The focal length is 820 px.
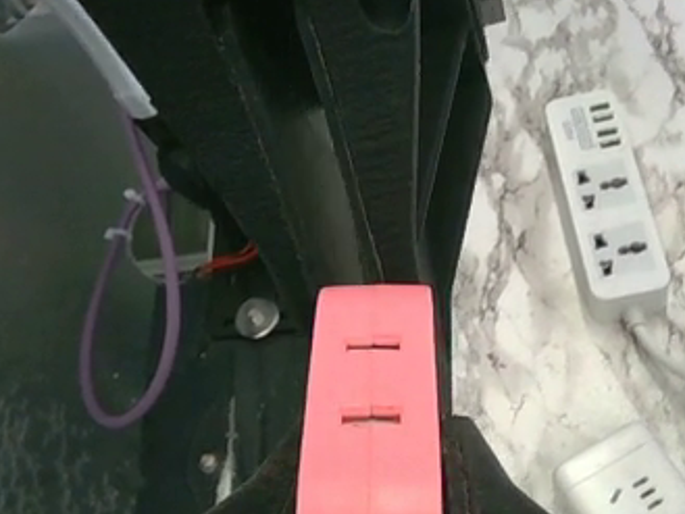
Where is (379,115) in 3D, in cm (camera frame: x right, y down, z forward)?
(0.6, -2.2, 12.9)

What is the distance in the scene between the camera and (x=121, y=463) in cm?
53.5

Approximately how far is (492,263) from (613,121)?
0.408 ft

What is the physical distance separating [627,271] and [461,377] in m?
0.121

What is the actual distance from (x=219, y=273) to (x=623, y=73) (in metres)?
0.327

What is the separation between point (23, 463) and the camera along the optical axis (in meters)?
0.553

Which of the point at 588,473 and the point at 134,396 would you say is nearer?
the point at 588,473

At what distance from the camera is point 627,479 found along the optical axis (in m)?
0.392

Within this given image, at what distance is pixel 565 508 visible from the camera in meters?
0.406

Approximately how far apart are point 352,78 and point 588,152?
1.430ft

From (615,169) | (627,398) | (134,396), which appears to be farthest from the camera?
(134,396)

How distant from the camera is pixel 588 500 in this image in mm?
393

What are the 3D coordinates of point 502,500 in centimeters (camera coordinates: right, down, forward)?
(1.9, 2.9, 9.5)

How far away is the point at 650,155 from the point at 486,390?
0.205 meters

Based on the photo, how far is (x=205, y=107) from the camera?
0.432 feet

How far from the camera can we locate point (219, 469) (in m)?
0.515

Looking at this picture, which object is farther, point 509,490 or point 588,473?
point 588,473

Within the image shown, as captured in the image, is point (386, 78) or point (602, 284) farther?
point (602, 284)

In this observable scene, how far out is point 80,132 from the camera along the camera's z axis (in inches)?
27.41

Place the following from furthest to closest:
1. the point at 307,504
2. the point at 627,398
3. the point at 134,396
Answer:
the point at 134,396 > the point at 627,398 > the point at 307,504

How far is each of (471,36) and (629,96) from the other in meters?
0.458

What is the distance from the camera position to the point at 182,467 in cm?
52.2

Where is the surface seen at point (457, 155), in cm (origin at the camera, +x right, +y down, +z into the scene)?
(2.4, -2.1, 17.3)
